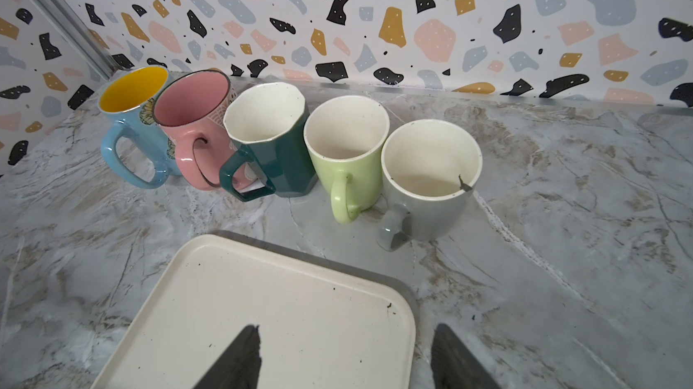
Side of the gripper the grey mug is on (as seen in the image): right
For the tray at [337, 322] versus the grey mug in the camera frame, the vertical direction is down.
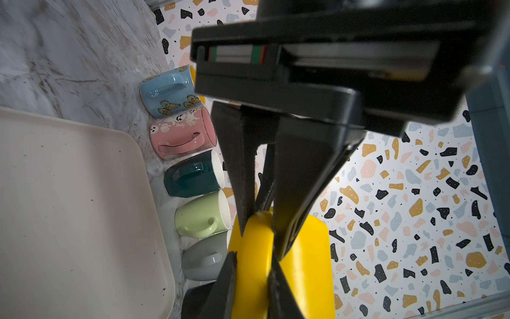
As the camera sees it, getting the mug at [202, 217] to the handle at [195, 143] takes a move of 4 mm to the left, 136 mm up and 32 mm back.
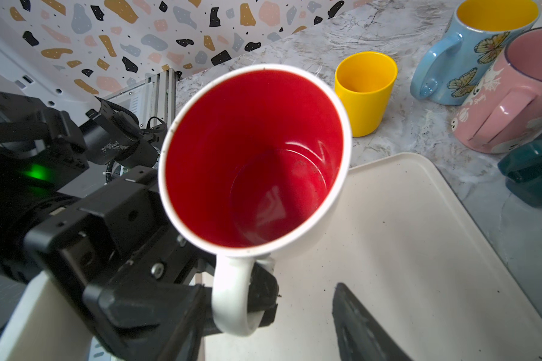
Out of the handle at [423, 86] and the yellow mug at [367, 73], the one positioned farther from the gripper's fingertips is the handle.
